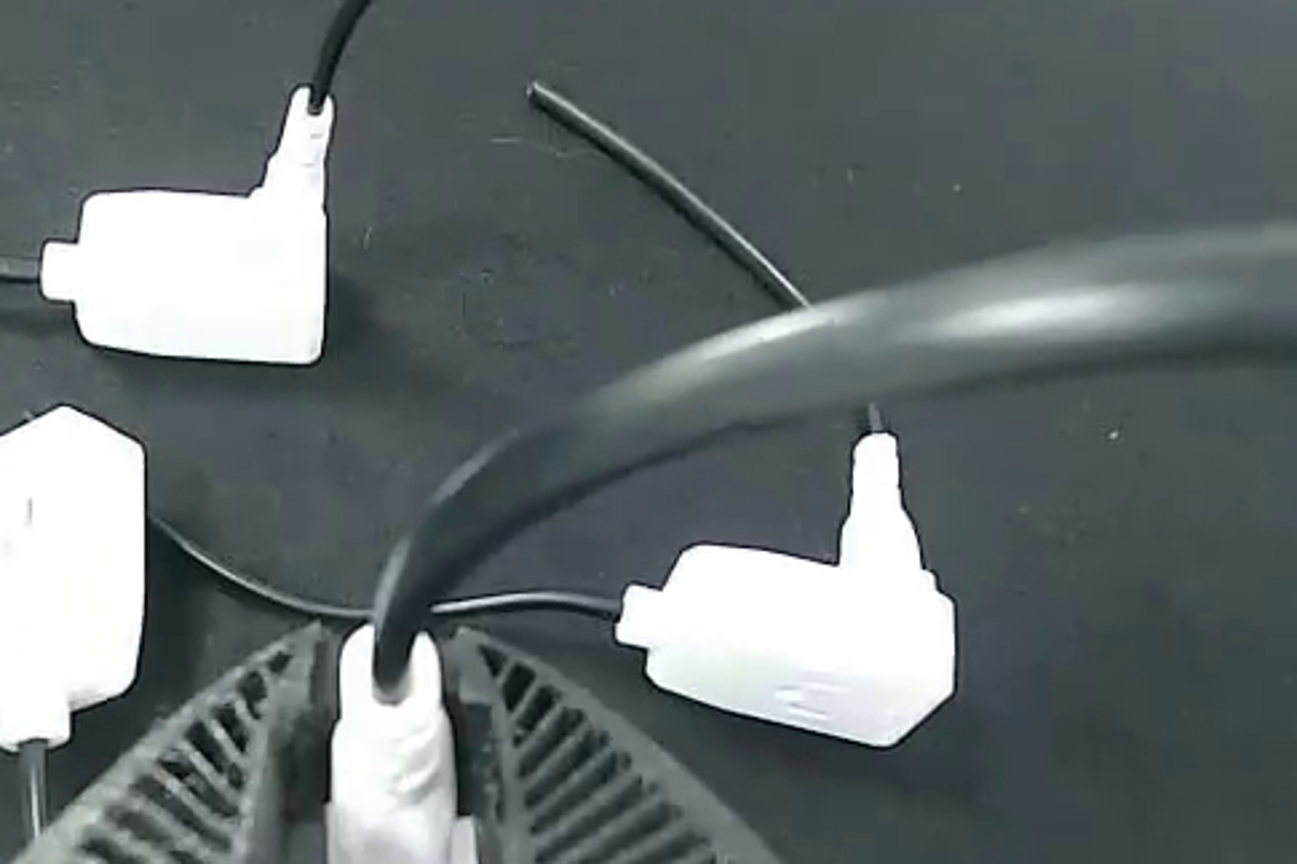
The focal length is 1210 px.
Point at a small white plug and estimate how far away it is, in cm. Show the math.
Position in the image: (397, 822)
Edges: (329, 796), (454, 791)
Span in the image = √((454 - 329)² + (796 - 791)²) = 125 px
True span ≈ 1.2 cm
Distance = focal length · true span / span in the image = 1210 · 1.2 / 125 = 11.6 cm
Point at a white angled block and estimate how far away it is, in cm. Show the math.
Position in the image: (800, 643)
Edges: (761, 549), (886, 748)
Span in the image = √((886 - 761)² + (748 - 549)²) = 235 px
True span ≈ 4.3 cm
Distance = focal length · true span / span in the image = 1210 · 4.3 / 235 = 22.1 cm
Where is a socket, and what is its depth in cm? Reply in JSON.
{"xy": [44, 555], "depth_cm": 20.3}
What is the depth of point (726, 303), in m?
0.272
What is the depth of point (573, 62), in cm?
30.5
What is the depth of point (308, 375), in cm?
25.3
